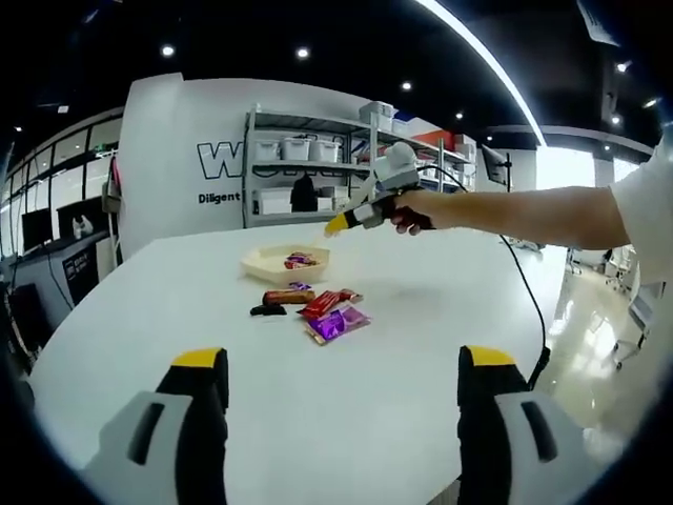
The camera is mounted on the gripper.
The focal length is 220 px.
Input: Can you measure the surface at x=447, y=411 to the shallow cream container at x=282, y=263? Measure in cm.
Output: 46.9 centimeters.
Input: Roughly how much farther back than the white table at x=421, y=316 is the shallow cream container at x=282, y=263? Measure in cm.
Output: 21.5 centimeters.
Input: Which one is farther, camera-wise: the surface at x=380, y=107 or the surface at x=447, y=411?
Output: The surface at x=380, y=107.
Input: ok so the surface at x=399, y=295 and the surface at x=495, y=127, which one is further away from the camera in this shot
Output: The surface at x=495, y=127.
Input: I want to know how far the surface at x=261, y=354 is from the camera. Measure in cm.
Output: 22.7 centimeters.
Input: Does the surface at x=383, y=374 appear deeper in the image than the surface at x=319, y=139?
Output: Nope.
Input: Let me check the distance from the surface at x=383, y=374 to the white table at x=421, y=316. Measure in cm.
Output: 14.0 centimeters.
